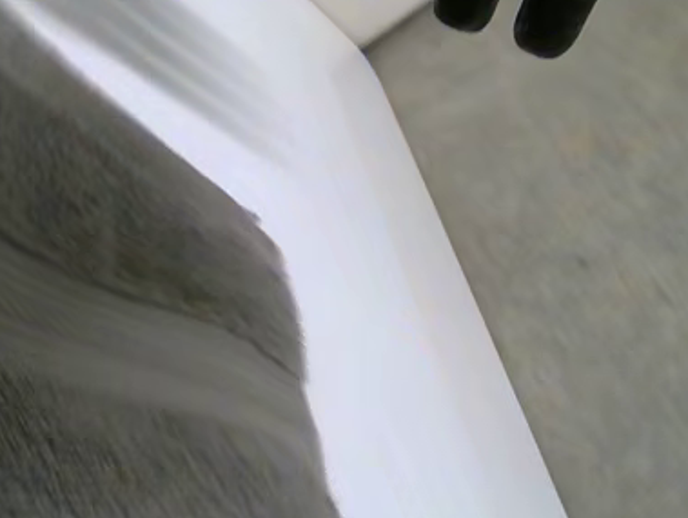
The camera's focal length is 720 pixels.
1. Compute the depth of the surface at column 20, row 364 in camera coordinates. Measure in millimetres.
The surface at column 20, row 364 lies at roughly 200 mm from the camera.
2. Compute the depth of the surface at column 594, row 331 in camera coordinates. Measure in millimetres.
The surface at column 594, row 331 lies at roughly 631 mm from the camera.
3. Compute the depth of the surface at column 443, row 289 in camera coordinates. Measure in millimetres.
The surface at column 443, row 289 lies at roughly 627 mm from the camera.
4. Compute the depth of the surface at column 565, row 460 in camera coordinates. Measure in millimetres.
The surface at column 565, row 460 lies at roughly 613 mm from the camera.
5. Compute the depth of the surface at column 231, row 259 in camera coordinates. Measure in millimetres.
The surface at column 231, row 259 lies at roughly 341 mm from the camera.
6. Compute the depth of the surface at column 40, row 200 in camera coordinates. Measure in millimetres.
The surface at column 40, row 200 lies at roughly 241 mm from the camera.
